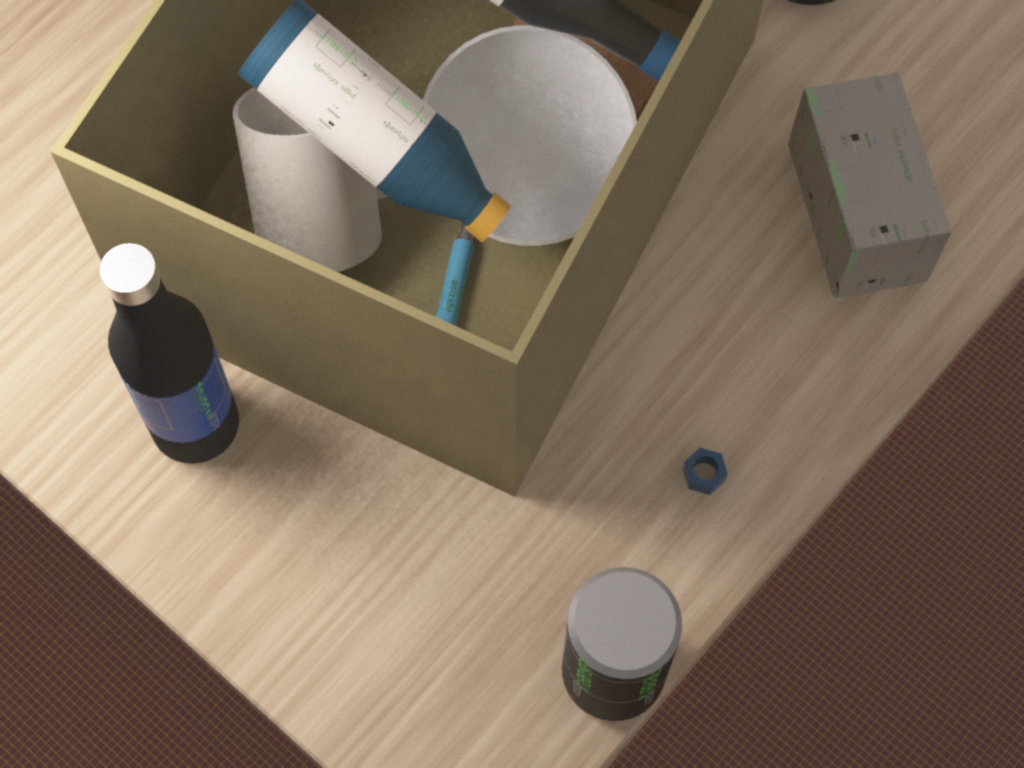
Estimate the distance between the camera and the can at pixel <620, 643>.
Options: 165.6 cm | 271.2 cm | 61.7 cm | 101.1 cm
101.1 cm
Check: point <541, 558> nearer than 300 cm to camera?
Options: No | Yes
Yes
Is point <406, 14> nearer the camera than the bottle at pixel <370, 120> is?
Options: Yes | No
No
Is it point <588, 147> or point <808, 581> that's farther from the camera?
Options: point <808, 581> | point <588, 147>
point <808, 581>
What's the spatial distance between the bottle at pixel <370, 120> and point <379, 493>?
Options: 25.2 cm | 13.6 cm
25.2 cm
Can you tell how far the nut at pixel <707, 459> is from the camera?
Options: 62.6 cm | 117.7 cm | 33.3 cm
117.7 cm
